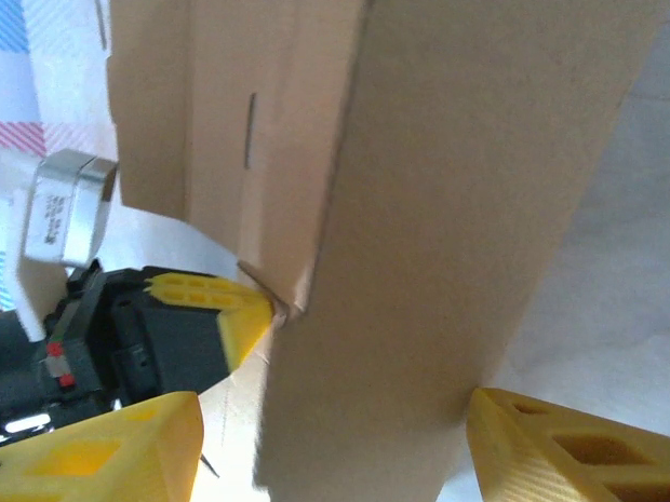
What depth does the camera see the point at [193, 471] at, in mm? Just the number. 89
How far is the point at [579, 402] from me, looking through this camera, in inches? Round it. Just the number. 5
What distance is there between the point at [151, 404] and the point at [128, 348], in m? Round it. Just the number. 0.13
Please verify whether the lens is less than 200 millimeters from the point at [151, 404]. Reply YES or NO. YES.
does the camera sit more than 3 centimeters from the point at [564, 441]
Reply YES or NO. YES.
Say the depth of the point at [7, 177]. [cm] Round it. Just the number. 16
